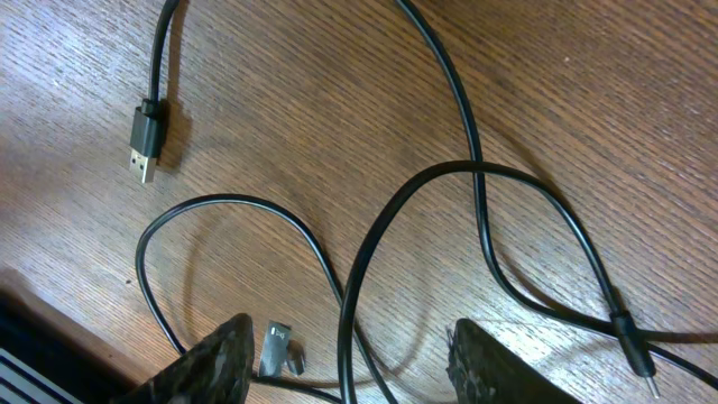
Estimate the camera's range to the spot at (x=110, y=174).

171 millimeters

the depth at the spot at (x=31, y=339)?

221 millimeters

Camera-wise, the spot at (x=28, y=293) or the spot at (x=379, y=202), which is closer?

the spot at (x=379, y=202)

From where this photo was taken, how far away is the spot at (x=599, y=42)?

108 millimeters

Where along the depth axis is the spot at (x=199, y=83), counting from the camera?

145 millimeters

